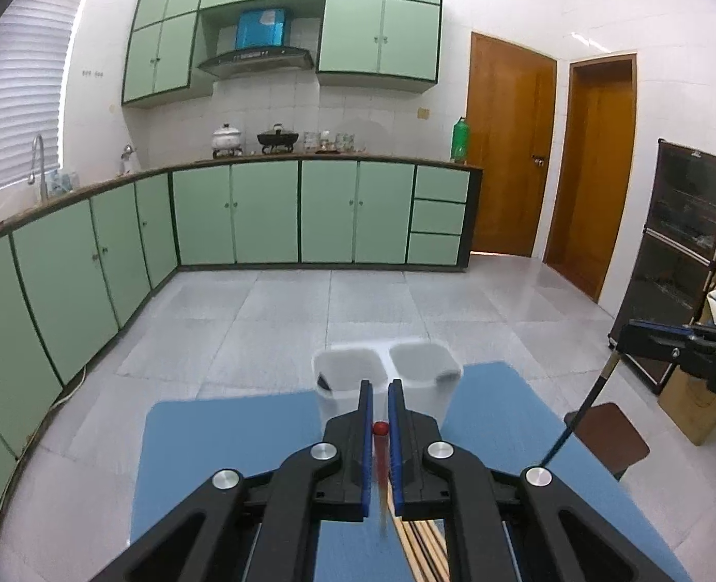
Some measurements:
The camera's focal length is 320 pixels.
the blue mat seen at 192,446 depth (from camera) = 0.32 metres
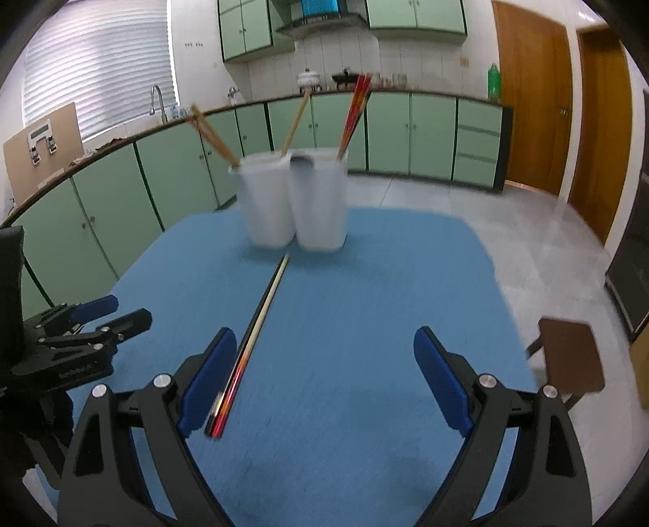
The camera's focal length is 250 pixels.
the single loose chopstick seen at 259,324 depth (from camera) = 0.24 metres
